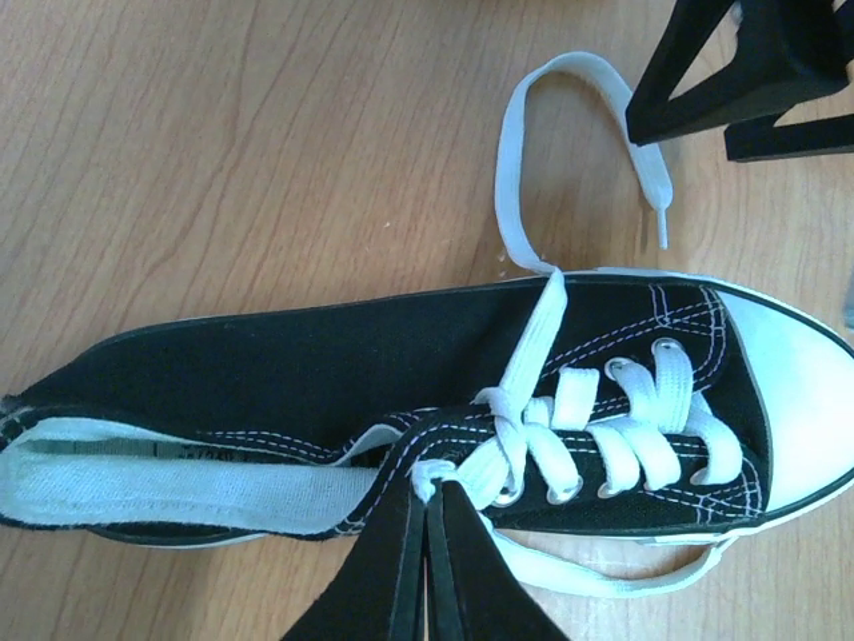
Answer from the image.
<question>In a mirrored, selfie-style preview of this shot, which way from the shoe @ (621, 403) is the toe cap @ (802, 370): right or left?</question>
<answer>Left.</answer>
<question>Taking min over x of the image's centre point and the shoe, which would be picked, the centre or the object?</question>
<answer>The centre.</answer>
